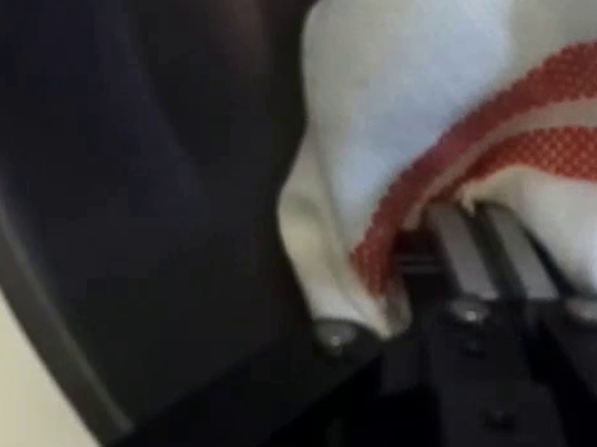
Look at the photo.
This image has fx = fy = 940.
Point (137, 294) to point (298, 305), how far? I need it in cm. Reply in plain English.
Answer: 3.6 cm or so.
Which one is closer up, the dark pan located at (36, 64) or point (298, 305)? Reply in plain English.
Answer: The dark pan located at (36, 64) is closer to the camera.
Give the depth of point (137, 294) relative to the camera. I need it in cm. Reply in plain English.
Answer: It's roughly 16.5 cm from the lens.
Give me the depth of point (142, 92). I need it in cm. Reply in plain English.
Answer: Looks like 17.3 cm.
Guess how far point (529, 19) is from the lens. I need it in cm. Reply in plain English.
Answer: I'd say 15.2 cm.
